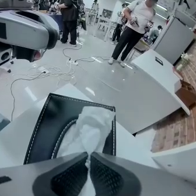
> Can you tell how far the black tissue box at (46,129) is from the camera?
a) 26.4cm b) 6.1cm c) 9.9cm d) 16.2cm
c)
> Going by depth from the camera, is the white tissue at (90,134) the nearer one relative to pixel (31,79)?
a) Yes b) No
a)
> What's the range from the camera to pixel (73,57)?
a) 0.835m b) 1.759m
b)
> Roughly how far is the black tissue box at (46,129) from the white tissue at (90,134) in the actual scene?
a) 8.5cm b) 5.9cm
b)
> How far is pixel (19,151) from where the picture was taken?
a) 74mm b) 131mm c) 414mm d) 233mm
b)
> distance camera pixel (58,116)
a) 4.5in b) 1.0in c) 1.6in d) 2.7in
a)
